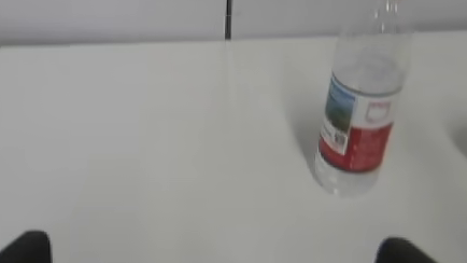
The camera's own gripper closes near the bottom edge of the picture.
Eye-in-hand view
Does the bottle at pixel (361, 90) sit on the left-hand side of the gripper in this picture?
no
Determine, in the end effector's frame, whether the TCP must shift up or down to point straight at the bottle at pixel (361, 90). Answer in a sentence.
For pointing at the bottle at pixel (361, 90), the required vertical shift in the end effector's frame is down.
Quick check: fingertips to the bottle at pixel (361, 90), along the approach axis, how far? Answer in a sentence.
For the fingertips to be even with the bottle at pixel (361, 90), the arm must advance 32.1 centimeters.
